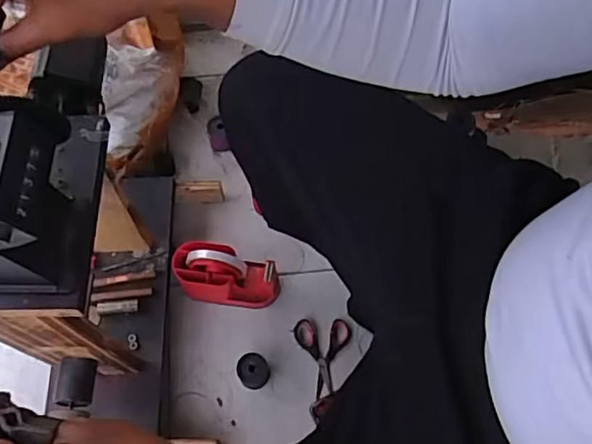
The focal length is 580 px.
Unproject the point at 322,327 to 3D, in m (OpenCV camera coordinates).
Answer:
(0.040, 0.160, 0.875)

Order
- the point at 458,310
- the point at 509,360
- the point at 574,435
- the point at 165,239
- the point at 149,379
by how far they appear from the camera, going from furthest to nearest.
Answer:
1. the point at 165,239
2. the point at 149,379
3. the point at 458,310
4. the point at 509,360
5. the point at 574,435

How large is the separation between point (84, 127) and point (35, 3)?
0.184m

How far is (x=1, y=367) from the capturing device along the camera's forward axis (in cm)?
85.4

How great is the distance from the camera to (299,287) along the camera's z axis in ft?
2.961

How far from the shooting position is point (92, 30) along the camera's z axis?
16.41 inches

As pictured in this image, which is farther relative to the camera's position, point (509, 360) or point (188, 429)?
point (188, 429)

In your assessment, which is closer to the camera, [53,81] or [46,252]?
[46,252]

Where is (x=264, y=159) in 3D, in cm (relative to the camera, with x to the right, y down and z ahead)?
(-3.6, -7.0, 65.3)

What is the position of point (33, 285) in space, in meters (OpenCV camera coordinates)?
(-0.223, 0.054, 0.491)

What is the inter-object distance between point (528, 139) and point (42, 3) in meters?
0.852

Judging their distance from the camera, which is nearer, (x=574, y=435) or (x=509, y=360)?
(x=574, y=435)

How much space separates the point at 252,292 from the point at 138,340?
0.586 ft

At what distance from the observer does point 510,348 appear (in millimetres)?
450

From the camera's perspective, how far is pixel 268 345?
863 millimetres

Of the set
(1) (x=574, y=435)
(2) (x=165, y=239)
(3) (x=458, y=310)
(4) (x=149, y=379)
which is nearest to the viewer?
(1) (x=574, y=435)

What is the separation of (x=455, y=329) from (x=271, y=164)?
259 millimetres

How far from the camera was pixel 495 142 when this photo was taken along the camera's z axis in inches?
40.28

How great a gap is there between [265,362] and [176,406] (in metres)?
0.141

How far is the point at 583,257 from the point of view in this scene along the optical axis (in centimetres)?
40.1

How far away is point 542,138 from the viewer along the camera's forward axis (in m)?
1.016

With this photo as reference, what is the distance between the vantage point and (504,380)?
452 mm

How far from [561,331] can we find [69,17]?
1.359 ft
